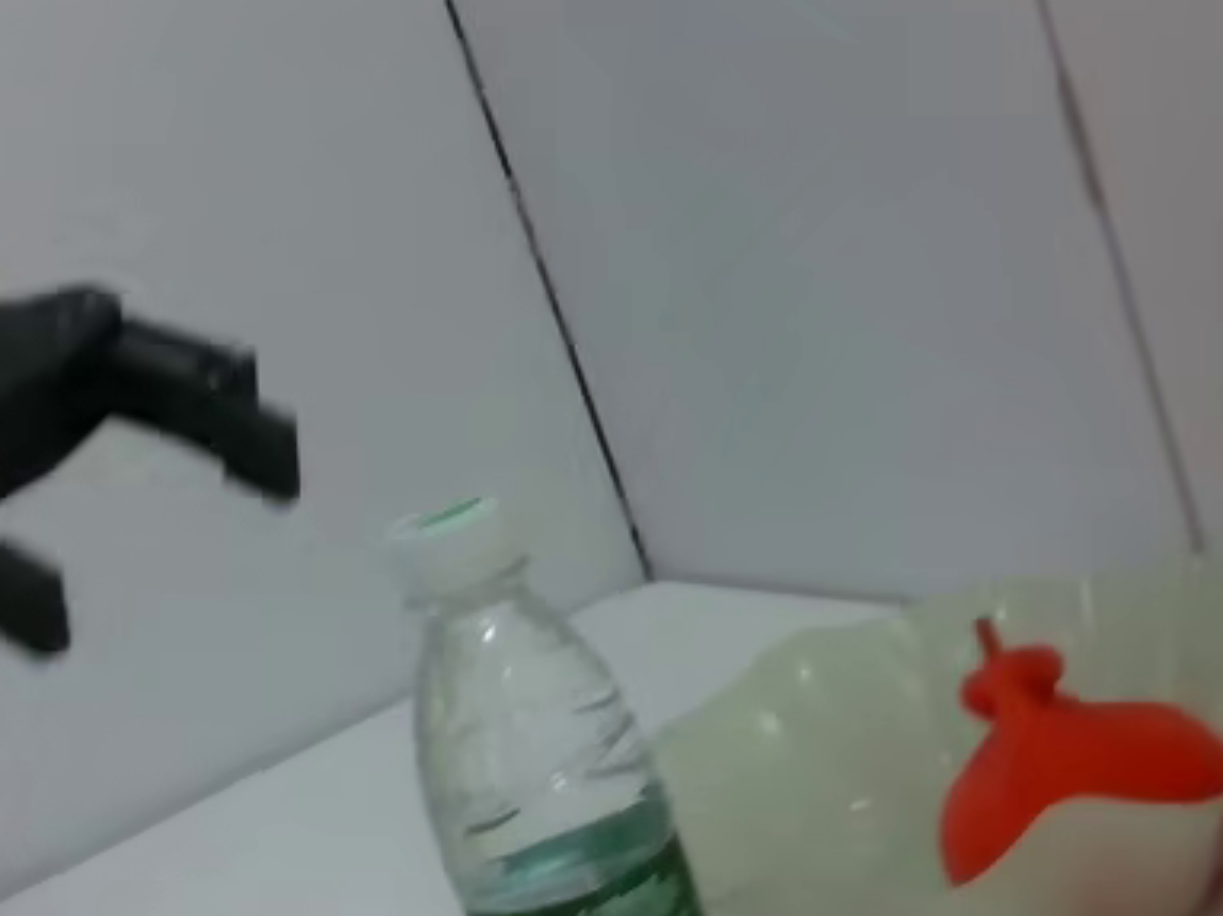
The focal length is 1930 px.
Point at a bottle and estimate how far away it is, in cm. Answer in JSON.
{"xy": [569, 882], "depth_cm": 47.7}
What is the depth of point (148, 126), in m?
0.94
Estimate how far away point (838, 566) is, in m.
0.90
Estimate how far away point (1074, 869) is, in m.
0.48
